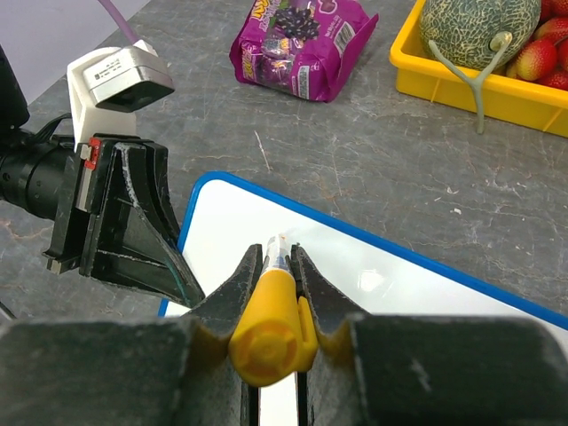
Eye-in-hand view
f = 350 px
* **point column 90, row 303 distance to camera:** 37 cm
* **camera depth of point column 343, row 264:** 21 cm
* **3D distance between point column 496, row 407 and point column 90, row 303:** 41 cm
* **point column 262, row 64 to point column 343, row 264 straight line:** 32 cm
